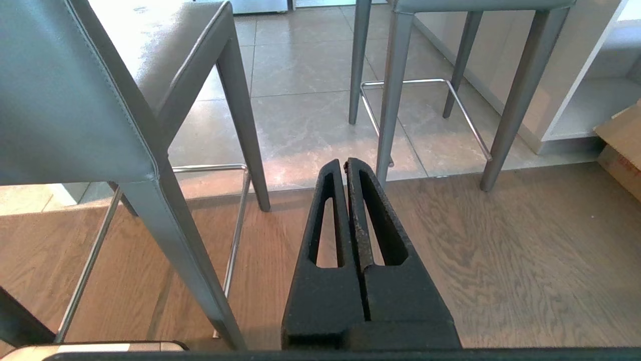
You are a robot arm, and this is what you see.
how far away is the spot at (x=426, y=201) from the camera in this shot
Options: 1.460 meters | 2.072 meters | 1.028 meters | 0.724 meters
1.028 meters
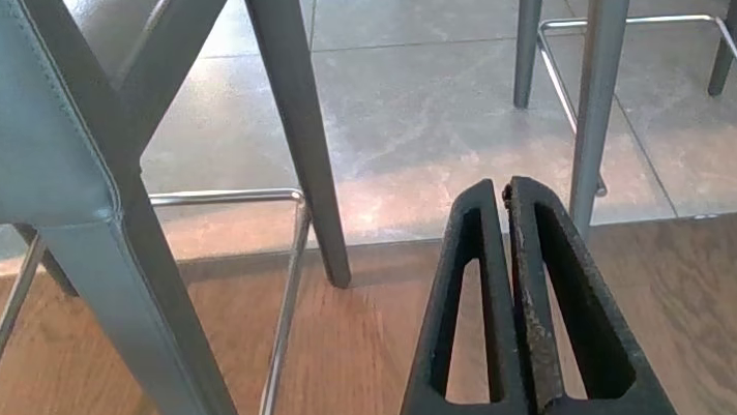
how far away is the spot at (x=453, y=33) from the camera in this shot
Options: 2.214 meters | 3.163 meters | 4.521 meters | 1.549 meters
1.549 meters
